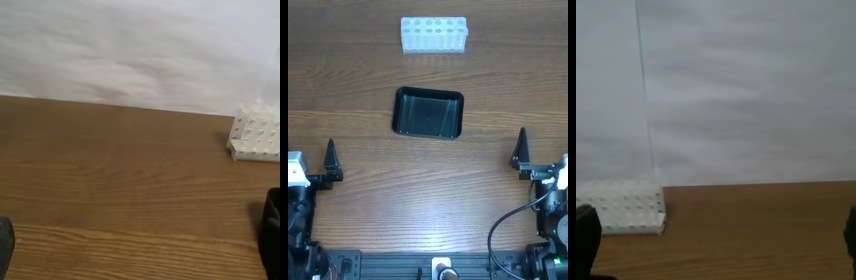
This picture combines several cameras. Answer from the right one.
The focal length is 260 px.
What distance is the rack located at (614, 206) from the camera at, in cm?
47.8 centimetres
Depth comparison between the surface at (847, 151) and the surface at (639, 232): which is farther?
The surface at (847, 151)
What depth would a depth sensor at the camera report for the surface at (805, 210), in cm?
53.3 centimetres
What's the 3D distance the rack located at (614, 206) to the surface at (805, 210), in cm?
38.5 centimetres
Does the surface at (753, 250) sit beyond the 90 centimetres mark from the camera? Return a boolean.
False
What's the distance to the surface at (669, 112) from the camera position, in cm?
62.0 centimetres
Compute the depth of the surface at (605, 149) in camera coordinates. Give it in cm.
65.4 centimetres
